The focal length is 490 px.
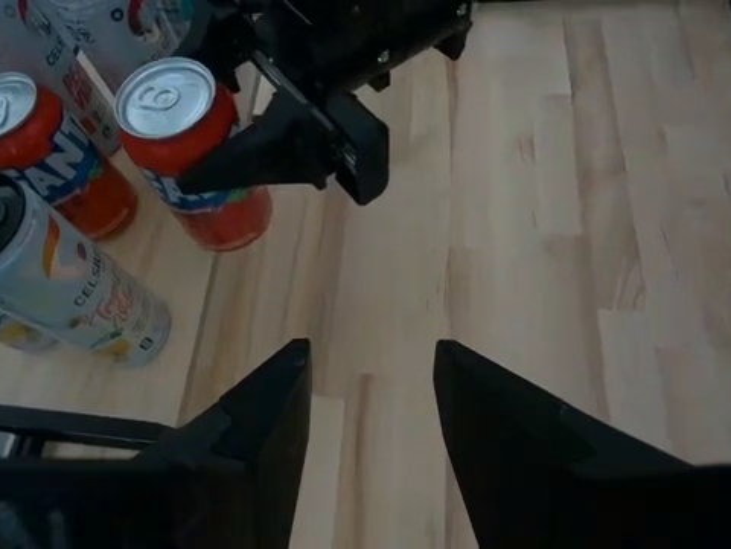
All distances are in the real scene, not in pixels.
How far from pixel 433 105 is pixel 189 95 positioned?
411 millimetres

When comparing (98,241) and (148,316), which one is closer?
(148,316)

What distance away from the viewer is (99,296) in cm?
26.4

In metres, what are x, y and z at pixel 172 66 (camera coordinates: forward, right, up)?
(0.258, -0.104, 0.112)

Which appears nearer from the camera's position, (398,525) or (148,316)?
(148,316)

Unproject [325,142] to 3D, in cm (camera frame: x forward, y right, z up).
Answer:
(25.2, -2.1, 6.7)

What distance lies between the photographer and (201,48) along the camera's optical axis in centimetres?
28.1

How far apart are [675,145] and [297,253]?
0.428 metres

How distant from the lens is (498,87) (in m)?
0.610

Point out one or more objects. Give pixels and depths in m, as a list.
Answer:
- red can (195, 153): 0.247 m

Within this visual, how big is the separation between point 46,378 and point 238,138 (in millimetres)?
235

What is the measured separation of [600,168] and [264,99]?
0.369 meters

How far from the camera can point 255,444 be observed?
60mm

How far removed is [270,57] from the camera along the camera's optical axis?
0.282 m

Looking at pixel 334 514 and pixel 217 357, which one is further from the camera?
pixel 217 357

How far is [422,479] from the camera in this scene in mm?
430

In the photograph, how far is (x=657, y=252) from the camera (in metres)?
0.506

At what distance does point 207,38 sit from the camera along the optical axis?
11.06 inches
